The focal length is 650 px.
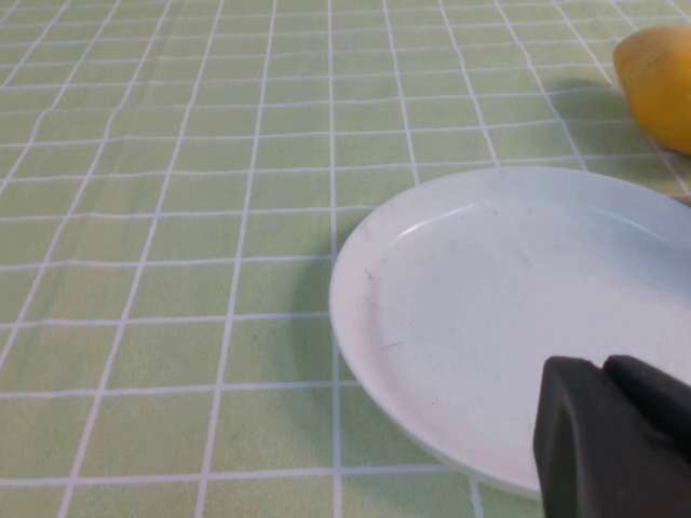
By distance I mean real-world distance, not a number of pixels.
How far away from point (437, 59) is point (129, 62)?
0.778ft

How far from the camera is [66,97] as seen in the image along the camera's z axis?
0.467m

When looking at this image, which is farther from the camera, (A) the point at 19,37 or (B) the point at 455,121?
(A) the point at 19,37

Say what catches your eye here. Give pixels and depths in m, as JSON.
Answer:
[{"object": "white plate", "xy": [509, 314], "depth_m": 0.290}]

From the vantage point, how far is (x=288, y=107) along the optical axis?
44.6 cm

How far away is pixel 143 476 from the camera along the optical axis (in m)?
0.242

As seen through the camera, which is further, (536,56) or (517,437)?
(536,56)

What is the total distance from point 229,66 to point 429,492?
0.372m

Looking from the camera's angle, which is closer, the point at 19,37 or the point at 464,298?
the point at 464,298

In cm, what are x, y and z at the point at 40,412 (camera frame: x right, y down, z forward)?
(-12.1, 5.9, 26.5)

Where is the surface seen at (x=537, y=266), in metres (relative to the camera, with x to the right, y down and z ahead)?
(0.094, -0.001, 0.312)

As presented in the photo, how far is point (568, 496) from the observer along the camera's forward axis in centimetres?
9.6

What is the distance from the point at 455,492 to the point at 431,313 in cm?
8.5

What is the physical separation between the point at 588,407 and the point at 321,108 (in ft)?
1.244

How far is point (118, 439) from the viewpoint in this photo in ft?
0.833

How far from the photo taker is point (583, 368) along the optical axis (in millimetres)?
104

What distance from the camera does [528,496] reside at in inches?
8.44

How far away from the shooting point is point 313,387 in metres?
0.267
